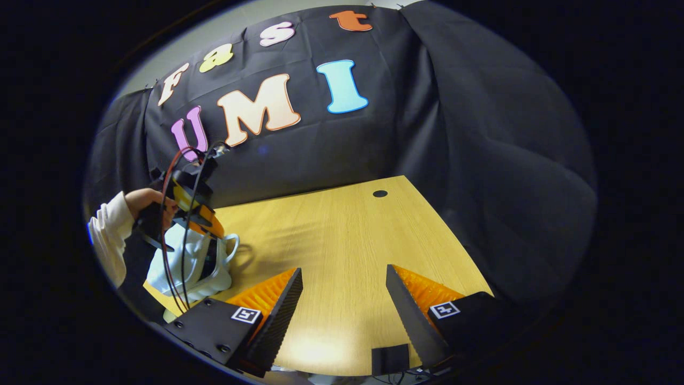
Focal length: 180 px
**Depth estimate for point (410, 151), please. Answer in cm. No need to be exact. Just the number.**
72

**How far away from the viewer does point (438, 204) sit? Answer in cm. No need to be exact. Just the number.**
85

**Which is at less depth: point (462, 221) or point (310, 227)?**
point (310, 227)

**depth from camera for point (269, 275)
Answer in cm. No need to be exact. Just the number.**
36

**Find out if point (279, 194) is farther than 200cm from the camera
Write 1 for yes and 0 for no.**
0

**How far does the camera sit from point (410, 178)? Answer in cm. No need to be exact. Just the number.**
77

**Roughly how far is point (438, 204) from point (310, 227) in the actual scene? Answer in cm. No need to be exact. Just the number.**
71

